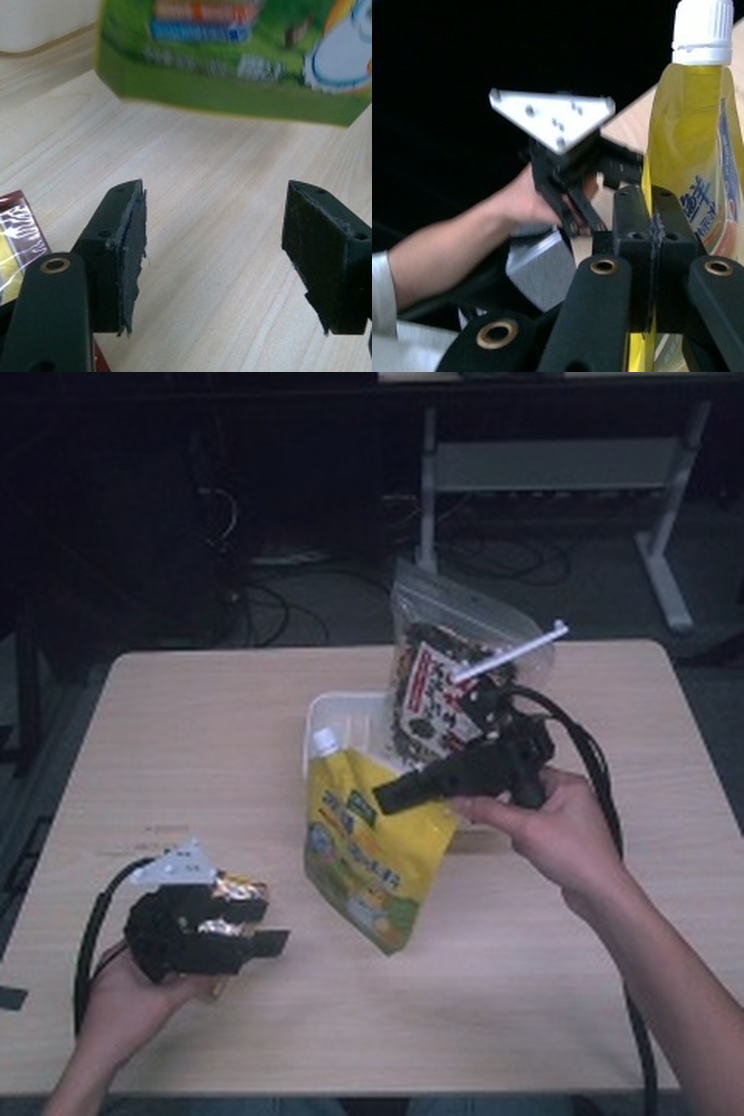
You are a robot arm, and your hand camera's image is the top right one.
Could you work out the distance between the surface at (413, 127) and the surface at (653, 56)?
Somewhere around 77.4 centimeters.
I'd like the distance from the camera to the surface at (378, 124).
Looks like 109.2 centimeters.
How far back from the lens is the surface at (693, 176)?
I'd estimate 12.9 centimeters.
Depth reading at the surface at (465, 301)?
The camera is 55.0 centimeters from the surface at (465, 301).
